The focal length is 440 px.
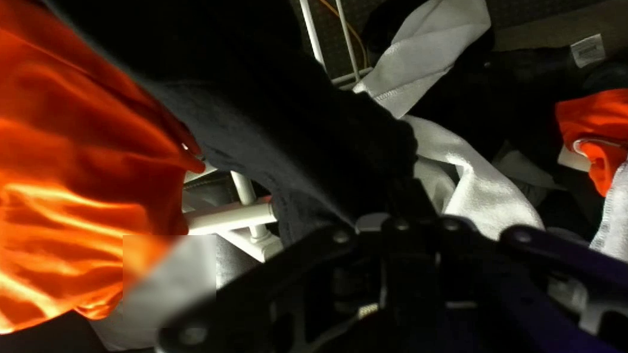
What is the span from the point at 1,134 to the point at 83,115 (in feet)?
0.140

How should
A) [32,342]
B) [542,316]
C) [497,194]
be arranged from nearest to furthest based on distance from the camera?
1. [542,316]
2. [497,194]
3. [32,342]

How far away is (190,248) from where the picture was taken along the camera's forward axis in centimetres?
103.5

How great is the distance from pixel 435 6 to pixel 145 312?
0.988 m

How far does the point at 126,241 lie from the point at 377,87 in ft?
1.265

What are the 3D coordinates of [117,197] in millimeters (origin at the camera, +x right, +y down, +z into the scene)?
(-114, 12, 258)

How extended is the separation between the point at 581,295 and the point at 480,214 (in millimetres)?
498

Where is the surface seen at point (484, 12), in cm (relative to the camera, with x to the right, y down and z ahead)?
(26.6, -25.6, 66.9)

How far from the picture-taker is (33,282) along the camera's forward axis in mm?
284

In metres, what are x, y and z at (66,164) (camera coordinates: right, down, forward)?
(-0.140, -0.007, 0.250)

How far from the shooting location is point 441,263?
123 mm

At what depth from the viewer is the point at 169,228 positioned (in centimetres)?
27.4

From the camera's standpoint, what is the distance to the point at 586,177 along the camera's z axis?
59.9 centimetres

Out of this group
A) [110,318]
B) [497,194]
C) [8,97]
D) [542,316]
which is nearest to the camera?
[542,316]

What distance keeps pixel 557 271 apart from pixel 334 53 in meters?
1.177

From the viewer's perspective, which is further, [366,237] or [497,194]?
[497,194]

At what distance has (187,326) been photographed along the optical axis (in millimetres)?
88

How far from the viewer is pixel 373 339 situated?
87 millimetres

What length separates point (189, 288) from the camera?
107.5 centimetres

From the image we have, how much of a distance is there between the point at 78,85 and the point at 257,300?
210 mm

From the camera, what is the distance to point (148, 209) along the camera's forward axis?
266 mm

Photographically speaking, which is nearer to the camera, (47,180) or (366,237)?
(366,237)

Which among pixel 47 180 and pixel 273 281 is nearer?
pixel 273 281
